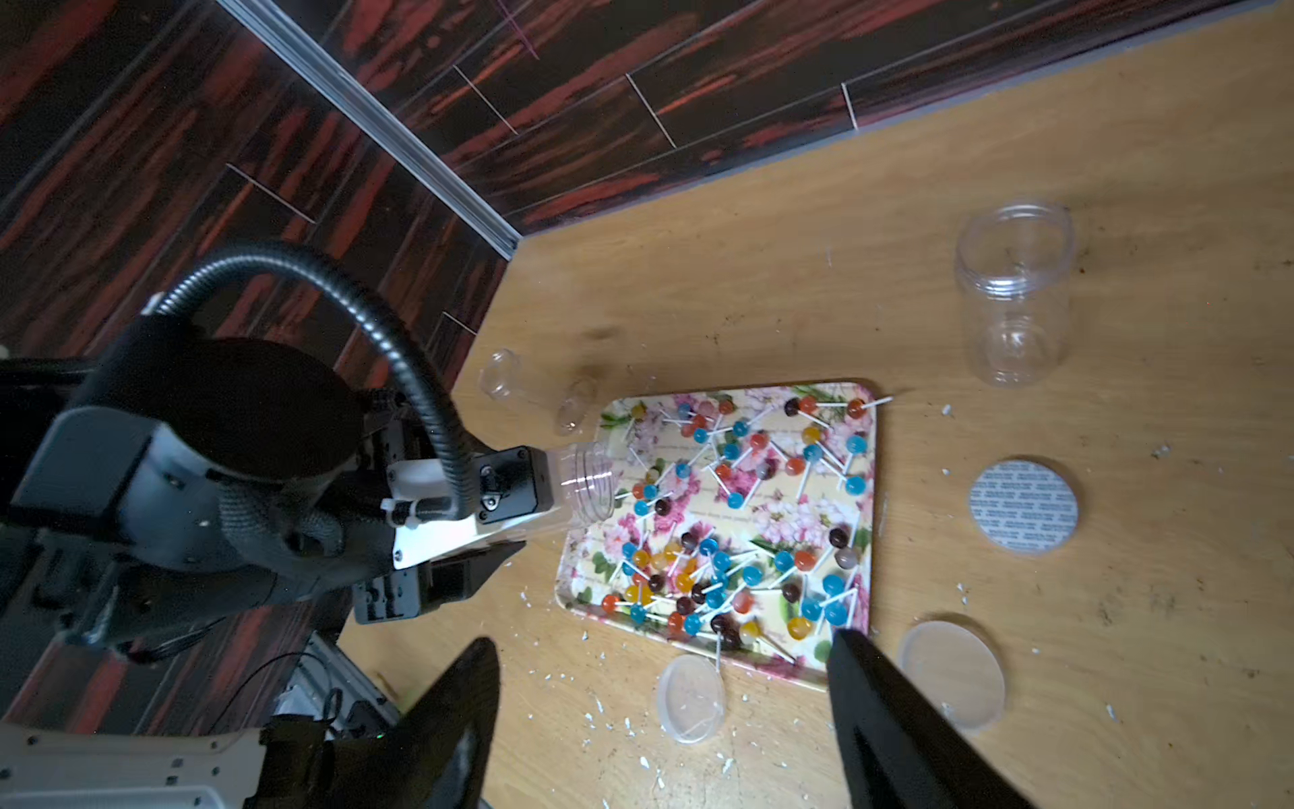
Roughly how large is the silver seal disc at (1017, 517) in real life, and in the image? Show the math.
Real span ~ 5.5 cm
Edges: (999, 545), (1050, 468)
Span in the image = sqrt((1050 - 999)**2 + (545 - 468)**2) = 92 px
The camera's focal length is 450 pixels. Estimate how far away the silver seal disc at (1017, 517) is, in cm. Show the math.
Distance from the camera = focal length * real span / span in the image = 450 * 5.5 / 92 = 26.9 cm
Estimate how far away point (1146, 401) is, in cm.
27.4
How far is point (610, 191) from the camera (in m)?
0.741
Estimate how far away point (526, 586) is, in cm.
50.2
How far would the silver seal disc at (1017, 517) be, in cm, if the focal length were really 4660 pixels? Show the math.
Distance from the camera = focal length * real span / span in the image = 4660 * 5.5 / 92 = 278.6 cm
